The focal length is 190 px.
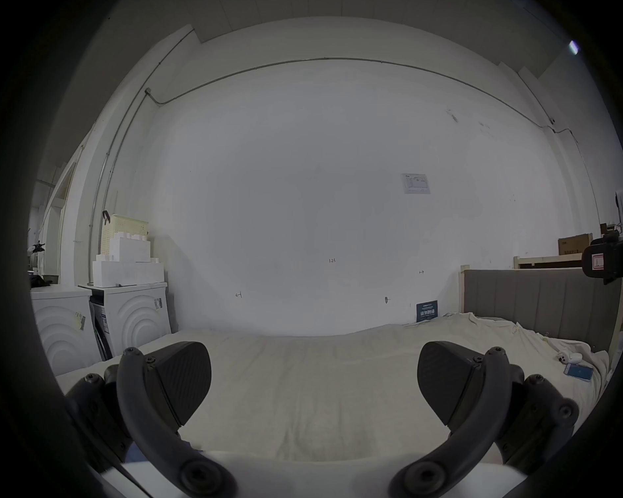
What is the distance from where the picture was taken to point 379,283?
3.752 ft

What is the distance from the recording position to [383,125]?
1237 millimetres

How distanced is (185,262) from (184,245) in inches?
5.42

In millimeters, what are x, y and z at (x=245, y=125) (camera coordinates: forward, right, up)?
(1302, -568, 1054)

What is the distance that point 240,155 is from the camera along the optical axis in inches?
50.34

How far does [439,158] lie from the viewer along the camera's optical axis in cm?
118.9

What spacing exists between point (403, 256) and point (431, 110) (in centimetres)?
150.9

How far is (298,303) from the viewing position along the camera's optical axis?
1.163 metres

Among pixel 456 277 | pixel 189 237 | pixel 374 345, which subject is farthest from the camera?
pixel 189 237

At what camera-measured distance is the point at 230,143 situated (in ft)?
4.248

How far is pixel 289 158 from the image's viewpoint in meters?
1.250

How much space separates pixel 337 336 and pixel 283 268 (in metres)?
0.541

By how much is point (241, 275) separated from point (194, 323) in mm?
593

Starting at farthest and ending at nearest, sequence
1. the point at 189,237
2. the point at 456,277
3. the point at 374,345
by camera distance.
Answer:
the point at 189,237 > the point at 456,277 > the point at 374,345

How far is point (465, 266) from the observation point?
1.022 m

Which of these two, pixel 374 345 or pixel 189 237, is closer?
pixel 374 345

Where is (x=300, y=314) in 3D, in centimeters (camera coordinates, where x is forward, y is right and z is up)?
(115.6, -7.2, -42.0)

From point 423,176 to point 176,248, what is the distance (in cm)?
201.7

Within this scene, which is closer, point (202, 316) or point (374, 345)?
point (374, 345)

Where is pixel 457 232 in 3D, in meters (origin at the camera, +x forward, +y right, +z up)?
(1.132, 1.108, 0.130)

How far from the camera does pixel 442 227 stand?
45.07 inches

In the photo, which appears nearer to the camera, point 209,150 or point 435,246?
point 435,246

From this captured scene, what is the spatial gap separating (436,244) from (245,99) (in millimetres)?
2064
